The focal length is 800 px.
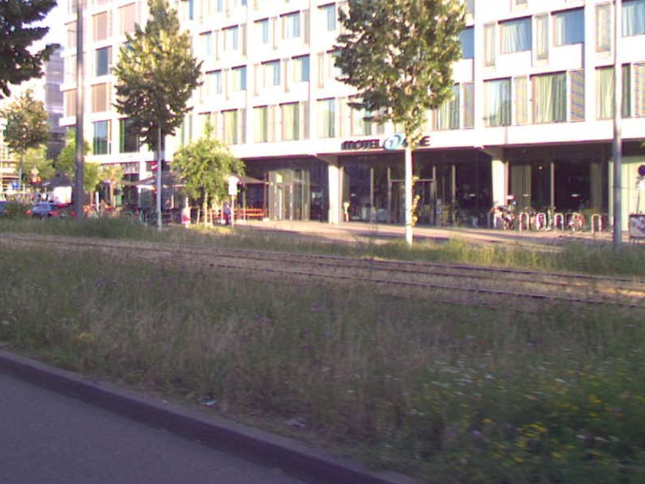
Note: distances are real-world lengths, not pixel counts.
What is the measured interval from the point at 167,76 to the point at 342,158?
2619 centimetres

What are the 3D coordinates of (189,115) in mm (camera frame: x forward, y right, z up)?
(26844, -4517, 4174)

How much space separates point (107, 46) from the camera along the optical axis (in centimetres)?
6716

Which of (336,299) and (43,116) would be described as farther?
(43,116)

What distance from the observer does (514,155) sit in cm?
4262

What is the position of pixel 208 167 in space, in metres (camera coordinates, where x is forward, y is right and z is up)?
(45.05, -6.45, 4.08)

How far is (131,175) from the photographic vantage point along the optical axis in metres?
65.6

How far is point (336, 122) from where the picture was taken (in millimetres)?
47737

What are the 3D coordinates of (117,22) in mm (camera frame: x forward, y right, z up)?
(66591, -17622, 18321)

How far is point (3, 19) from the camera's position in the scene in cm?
1087

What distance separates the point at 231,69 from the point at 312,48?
7.50m

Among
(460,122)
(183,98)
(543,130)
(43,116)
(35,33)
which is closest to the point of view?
(35,33)

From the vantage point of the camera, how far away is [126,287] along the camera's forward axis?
9665 mm

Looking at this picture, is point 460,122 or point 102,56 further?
point 102,56

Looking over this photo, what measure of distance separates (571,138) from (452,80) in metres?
21.1

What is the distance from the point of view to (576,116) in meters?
38.0

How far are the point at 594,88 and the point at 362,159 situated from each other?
15615 mm

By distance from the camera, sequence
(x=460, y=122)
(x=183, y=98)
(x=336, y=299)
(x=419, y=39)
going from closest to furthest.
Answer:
(x=336, y=299) < (x=419, y=39) < (x=183, y=98) < (x=460, y=122)

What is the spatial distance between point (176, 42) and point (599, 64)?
69.2 ft

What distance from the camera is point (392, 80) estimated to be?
19.4 metres

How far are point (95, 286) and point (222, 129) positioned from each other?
153ft

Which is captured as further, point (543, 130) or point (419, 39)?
point (543, 130)

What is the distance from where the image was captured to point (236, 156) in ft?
176
